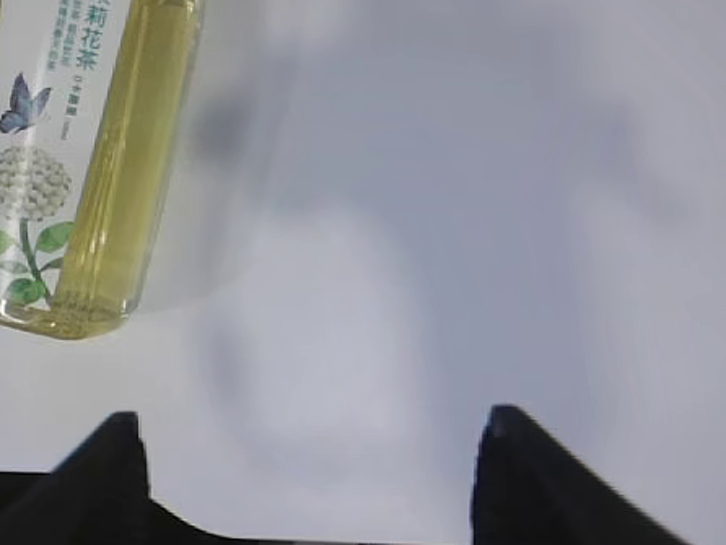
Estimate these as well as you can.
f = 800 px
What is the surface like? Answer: It is a plain, pale whitish surface with soft shadows on it.
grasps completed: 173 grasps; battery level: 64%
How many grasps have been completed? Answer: 173 grasps have been completed.
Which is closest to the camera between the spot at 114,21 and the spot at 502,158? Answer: The spot at 114,21.
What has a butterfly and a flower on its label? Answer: A bottle of yellowish tea
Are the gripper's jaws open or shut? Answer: Open
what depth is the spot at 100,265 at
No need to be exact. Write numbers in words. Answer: Eleven inches.
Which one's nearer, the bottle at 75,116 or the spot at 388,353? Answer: The bottle at 75,116.
